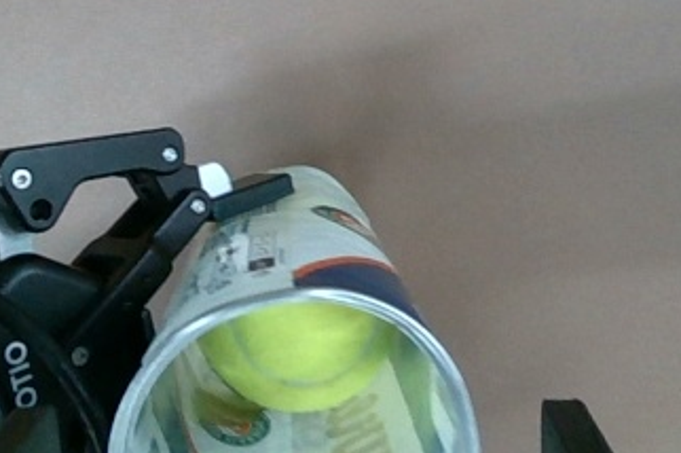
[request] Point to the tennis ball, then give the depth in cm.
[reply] [292, 350], 22.5 cm
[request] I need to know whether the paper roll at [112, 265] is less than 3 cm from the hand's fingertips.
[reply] I can't see the paper roll here.
